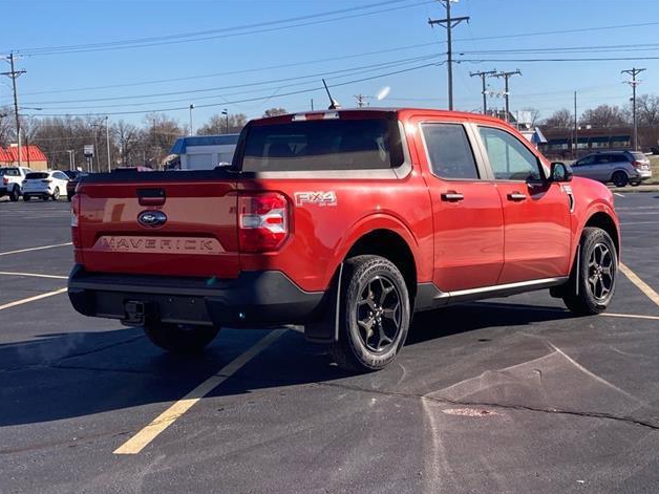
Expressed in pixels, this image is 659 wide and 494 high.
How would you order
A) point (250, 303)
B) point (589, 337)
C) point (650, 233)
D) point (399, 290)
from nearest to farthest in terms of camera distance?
point (250, 303) → point (399, 290) → point (589, 337) → point (650, 233)

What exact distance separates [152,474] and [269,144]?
3.39 m

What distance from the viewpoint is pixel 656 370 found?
554 cm

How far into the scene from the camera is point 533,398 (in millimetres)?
4990

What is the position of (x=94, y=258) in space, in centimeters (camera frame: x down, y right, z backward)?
(9, -173, -556)

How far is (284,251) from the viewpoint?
15.8 ft

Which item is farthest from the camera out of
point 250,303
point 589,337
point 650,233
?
point 650,233

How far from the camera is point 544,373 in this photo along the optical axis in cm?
554

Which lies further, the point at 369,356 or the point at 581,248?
the point at 581,248

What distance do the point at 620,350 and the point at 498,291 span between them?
1093 mm

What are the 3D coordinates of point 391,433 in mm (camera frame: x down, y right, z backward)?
(1095, 366, -4428)

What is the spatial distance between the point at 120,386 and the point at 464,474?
2.97 metres

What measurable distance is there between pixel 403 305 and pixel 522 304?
10.4 ft

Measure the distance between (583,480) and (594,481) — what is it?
49 millimetres

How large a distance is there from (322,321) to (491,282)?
193 centimetres

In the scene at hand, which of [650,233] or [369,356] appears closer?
[369,356]

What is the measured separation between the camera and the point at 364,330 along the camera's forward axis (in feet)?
17.9

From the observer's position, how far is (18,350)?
7.04 metres

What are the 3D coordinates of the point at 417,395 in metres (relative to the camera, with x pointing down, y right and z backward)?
(1.01, 0.59, -5.10)

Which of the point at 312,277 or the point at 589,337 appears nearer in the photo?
the point at 312,277

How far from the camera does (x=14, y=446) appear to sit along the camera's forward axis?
4.64 m

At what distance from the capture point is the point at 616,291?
8.92 meters

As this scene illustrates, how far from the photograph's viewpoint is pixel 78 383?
5.90 m
